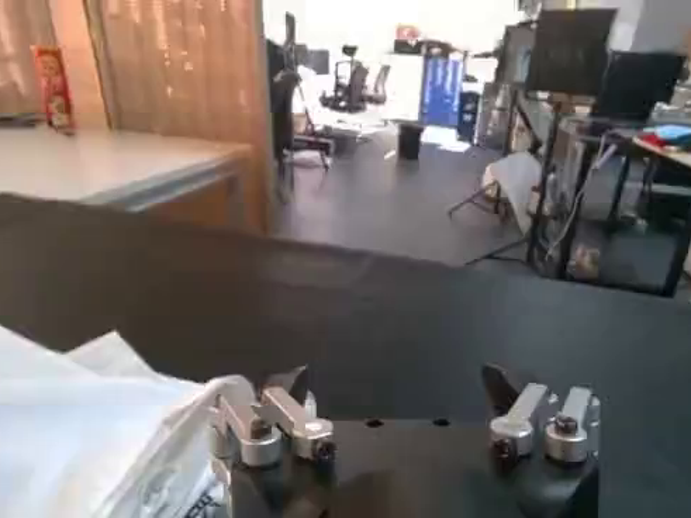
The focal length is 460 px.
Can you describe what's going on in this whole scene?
A two-fingered gripper is over a dark surface, with a crumpled white, bag-like material at the lower left. Behind it is an office or workshop space with a pale table, chairs, monitors and a cluttered desk on the right. Bright light fills the far end of the room.
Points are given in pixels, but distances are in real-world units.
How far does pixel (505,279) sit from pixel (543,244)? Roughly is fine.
79 inches
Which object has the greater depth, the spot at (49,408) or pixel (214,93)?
Pixel (214,93)
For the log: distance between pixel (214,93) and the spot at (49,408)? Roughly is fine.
46 inches
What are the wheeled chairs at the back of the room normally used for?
Sitting at a desk
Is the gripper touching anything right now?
Its left finger seems to be against a crumpled white, bag-like material, while nothing is visible between the two fingers.
